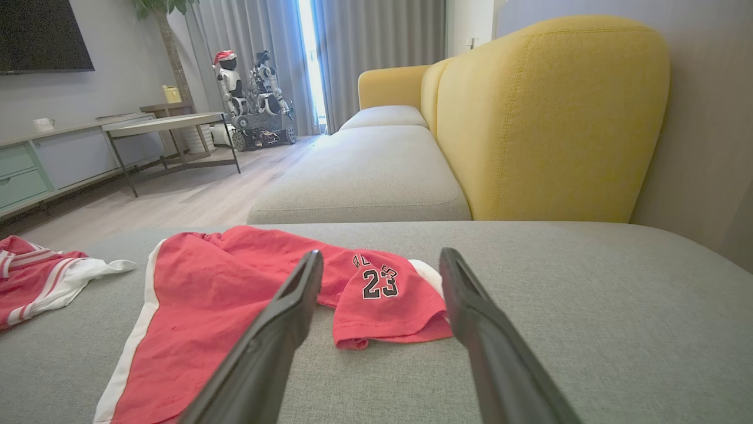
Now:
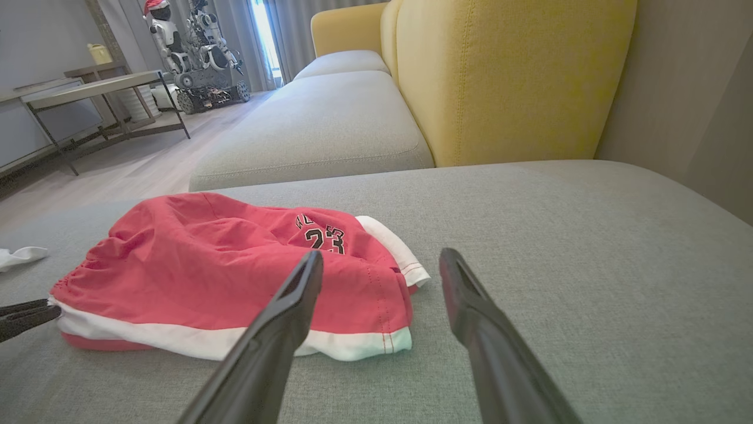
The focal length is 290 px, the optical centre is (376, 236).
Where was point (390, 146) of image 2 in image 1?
[432, 197]
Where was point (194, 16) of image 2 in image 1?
[256, 68]
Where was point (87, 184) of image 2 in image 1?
[145, 206]
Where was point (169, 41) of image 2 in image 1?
[232, 87]
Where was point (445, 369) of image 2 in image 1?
hidden
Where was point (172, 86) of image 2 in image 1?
[229, 126]
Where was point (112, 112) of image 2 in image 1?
[175, 144]
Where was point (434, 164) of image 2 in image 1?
[471, 216]
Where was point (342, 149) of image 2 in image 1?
[387, 197]
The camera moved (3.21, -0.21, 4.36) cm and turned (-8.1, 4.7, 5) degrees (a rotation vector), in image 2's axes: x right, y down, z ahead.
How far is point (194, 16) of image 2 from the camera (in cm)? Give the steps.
Match in image 1: (256, 68)
Lens distortion: too large to triangulate
Depth by eye ≈ 271.5 cm
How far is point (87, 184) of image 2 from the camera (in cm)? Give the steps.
Match in image 1: (145, 206)
Lens distortion: too large to triangulate
Depth by eye ≈ 160.6 cm
